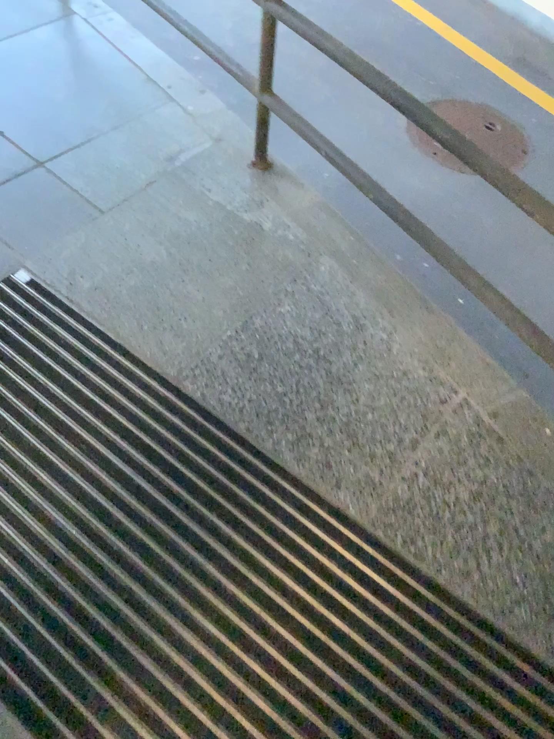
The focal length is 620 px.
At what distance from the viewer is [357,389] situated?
145 centimetres

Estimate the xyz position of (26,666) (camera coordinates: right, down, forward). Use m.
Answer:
(-0.43, 0.52, 1.05)

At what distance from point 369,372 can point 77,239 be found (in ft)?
2.84

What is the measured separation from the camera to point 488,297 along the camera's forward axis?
1.40 meters

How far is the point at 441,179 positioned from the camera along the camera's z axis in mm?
3537

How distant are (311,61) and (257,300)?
298 centimetres

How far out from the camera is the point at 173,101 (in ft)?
6.90

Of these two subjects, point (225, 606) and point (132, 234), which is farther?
point (132, 234)

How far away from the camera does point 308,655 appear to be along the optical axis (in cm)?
110

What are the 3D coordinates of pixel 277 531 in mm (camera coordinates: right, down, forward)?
(2, 338, 1230)

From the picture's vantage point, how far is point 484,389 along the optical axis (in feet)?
4.89

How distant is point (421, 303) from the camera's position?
167 centimetres

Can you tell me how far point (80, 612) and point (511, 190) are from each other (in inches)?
43.2

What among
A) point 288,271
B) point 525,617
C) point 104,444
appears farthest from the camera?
point 288,271

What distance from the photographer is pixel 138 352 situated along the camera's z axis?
146 centimetres

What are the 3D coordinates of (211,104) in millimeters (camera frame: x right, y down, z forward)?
(-226, -893, 2131)

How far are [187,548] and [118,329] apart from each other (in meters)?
0.58

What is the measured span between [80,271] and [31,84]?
0.93 metres

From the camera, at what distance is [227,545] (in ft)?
3.95

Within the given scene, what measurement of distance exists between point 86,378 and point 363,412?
0.64 m

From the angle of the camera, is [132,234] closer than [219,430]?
No

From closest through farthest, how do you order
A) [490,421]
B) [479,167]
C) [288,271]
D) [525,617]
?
[479,167] < [525,617] < [490,421] < [288,271]

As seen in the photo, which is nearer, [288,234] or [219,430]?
[219,430]
